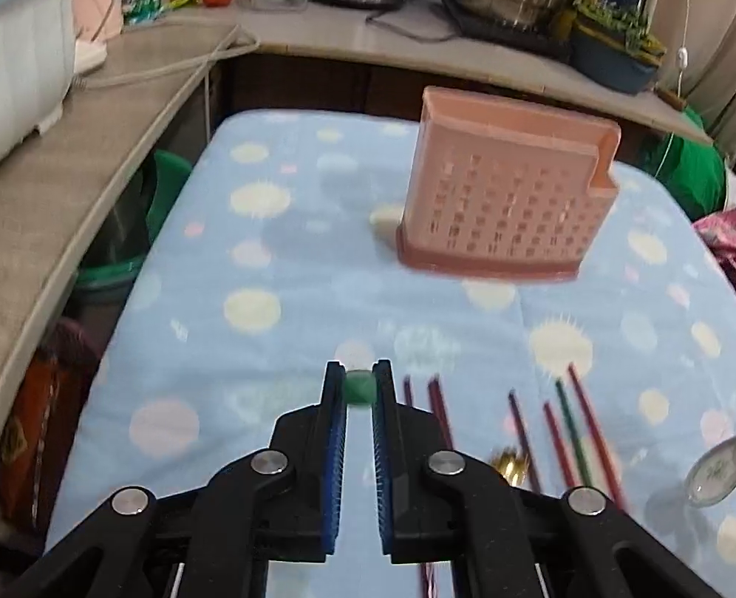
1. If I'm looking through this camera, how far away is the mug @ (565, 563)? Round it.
Not in view
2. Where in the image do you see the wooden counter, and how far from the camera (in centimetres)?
(10, 249), 26 centimetres
